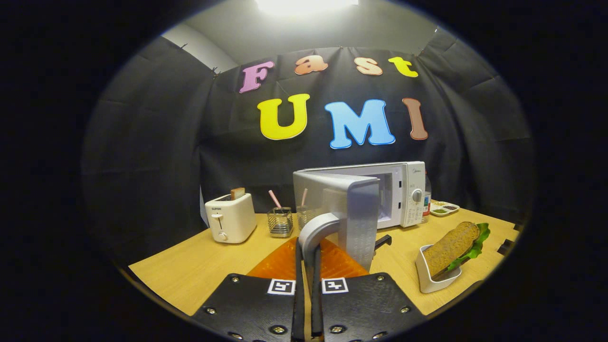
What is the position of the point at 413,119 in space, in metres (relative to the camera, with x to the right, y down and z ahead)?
(0.604, -0.377, 0.687)

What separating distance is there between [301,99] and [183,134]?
744mm

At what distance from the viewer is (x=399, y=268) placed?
0.235 meters

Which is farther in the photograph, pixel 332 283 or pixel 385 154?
pixel 385 154

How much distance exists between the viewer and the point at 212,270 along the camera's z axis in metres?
0.276

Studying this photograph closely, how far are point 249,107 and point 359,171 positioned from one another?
0.778 m

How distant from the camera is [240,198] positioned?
19.96 inches

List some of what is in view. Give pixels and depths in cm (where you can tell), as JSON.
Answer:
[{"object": "glass", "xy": [304, 213]}, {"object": "wooden table", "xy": [190, 266]}, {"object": "wire holder", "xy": [280, 222]}, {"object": "condiment tray", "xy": [443, 208]}, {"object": "orange mat", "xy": [285, 263], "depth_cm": 9.2}, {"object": "white microwave", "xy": [406, 190], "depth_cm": 38.9}]

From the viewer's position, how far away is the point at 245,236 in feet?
1.507

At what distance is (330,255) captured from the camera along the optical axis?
10.3 cm

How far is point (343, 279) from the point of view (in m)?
0.066

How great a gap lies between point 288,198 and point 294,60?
3.498 ft

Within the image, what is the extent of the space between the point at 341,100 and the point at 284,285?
34.69 inches

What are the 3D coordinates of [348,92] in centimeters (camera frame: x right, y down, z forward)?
(22.4, -53.9, 72.8)

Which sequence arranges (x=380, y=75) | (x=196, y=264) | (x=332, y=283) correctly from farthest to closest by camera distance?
(x=380, y=75)
(x=196, y=264)
(x=332, y=283)

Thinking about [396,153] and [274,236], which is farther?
[396,153]

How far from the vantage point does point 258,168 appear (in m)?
0.811

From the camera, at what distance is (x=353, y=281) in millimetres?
63
